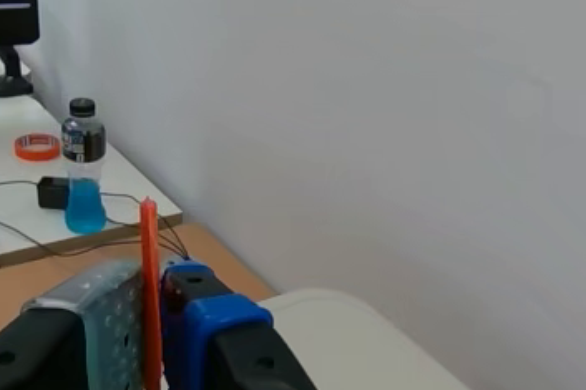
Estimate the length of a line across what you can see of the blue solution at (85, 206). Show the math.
Physical size ≈ 8.9 cm
Endpoints: (85, 180), (85, 233)
Size in the image = 233 - 180 = 53 px
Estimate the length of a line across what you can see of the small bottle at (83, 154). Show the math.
Physical size ≈ 22.3 cm
Endpoints: (83, 98), (83, 233)
Size in the image = 233 - 98 = 135 px
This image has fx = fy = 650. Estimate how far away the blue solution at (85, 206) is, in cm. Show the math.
Depth = focal length * physical size / size in the image = 650 * 8.9 / 53 = 109.2 cm
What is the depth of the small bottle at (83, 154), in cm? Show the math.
Depth = focal length * physical size / size in the image = 650 * 22.3 / 135 = 107.4 cm
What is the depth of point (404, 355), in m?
0.608
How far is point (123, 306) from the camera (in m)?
0.117
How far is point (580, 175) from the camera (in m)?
0.584
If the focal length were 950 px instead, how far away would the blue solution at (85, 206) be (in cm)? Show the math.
Depth = focal length * physical size / size in the image = 950 * 8.9 / 53 = 159.5 cm
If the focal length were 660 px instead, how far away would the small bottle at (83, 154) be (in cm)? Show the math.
Depth = focal length * physical size / size in the image = 660 * 22.3 / 135 = 109.0 cm
